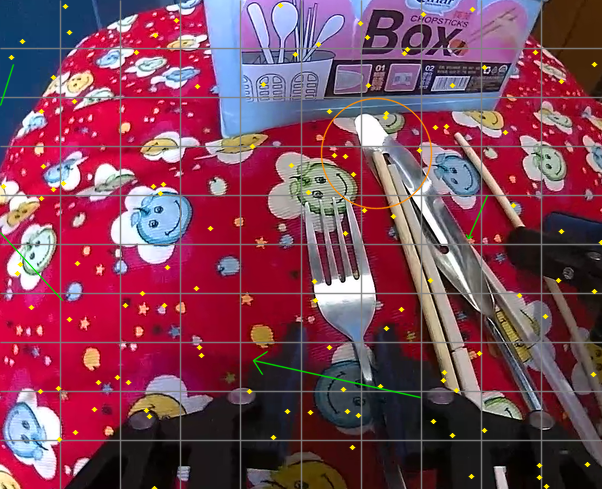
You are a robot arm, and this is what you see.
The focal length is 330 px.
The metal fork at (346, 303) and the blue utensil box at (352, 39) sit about 118 mm from each other.
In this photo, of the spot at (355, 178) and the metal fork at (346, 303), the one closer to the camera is the metal fork at (346, 303).
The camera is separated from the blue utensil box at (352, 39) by 132 mm.
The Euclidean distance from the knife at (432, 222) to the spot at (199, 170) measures 109 mm.
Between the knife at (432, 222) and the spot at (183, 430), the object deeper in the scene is the knife at (432, 222).
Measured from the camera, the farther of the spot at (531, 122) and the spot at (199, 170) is the spot at (531, 122).
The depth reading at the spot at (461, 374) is 105 mm.
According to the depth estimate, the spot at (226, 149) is 163 mm from the camera.
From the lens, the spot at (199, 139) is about 188 mm away.
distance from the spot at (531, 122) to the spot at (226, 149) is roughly 197 mm
